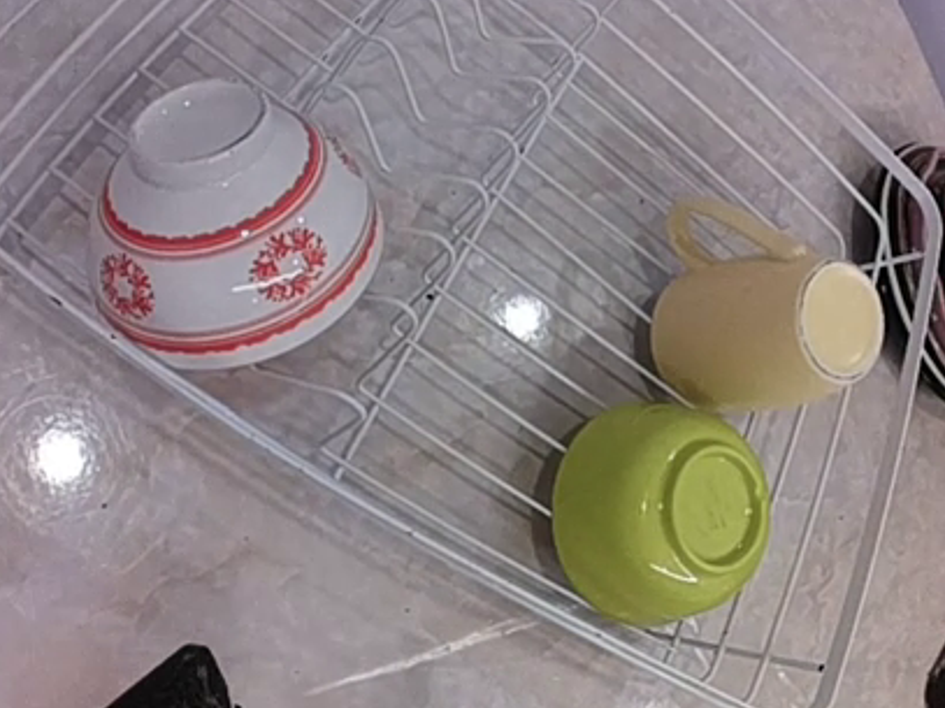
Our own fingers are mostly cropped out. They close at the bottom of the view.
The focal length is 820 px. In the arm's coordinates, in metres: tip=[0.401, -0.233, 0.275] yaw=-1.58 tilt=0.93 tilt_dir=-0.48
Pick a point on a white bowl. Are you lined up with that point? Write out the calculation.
White bowl: pixel (235, 228)
Spot straight below the gripper: (242, 598)
Gap right in the image ≈ -0.028 m
Gap up in the image ≈ 0.114 m
Image right, in the arm's axes = (cos(yaw), sin(yaw)) = (cos(-1.58), sin(-1.58)) = (-0.009, -1.000)
Image up, in the arm's axes = (-sin(yaw), cos(yaw)) = (1.000, -0.009)
Move = gap right * image right + gap up * image up = -0.028 * (-0.009, -1.000) + 0.114 * (1.000, -0.009) = (0.114, 0.027) m
Goal = tip + move = (0.401, -0.233) + (0.114, 0.027) = (0.515, -0.206) m
Distance to move = sqrt(0.114^2 + 0.027^2) = 0.117 m
Lined up (within 0.02 m)? 0.117 >= 0.02, so no
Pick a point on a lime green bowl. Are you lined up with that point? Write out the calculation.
Lime green bowl: pixel (660, 488)
Spot straight below the gripper: (242, 598)
Gap right in the image ≈ 0.162 m
Gap up in the image ≈ 0.048 m
Image right, in the arm's axes = (cos(yaw), sin(yaw)) = (cos(-1.58), sin(-1.58)) = (-0.009, -1.000)
Image up, in the arm's axes = (-sin(yaw), cos(yaw)) = (1.000, -0.009)
Move = gap right * image right + gap up * image up = 0.162 * (-0.009, -1.000) + 0.048 * (1.000, -0.009) = (0.047, -0.162) m
Goal = tip + move = (0.401, -0.233) + (0.047, -0.162) = (0.448, -0.395) m
Distance to move = sqrt(0.047^2 + (-0.162)^2) = 0.169 m
Lined up (within 0.02 m)? 0.169 >= 0.02, so no
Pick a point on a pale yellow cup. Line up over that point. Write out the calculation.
Pale yellow cup: pixel (774, 330)
Spot straight below the gripper: (242, 598)
Gap right in the image ≈ 0.200 m
Gap up in the image ≈ 0.115 m
Image right, in the arm's axes = (cos(yaw), sin(yaw)) = (cos(-1.58), sin(-1.58)) = (-0.009, -1.000)
Image up, in the arm's axes = (-sin(yaw), cos(yaw)) = (1.000, -0.009)
Move = gap right * image right + gap up * image up = 0.200 * (-0.009, -1.000) + 0.115 * (1.000, -0.009) = (0.113, -0.201) m
Goal = tip + move = (0.401, -0.233) + (0.113, -0.201) = (0.514, -0.434) m
Distance to move = sqrt(0.113^2 + (-0.201)^2) = 0.231 m
Lined up already (within 0.02 m)? 0.231 >= 0.02, so no
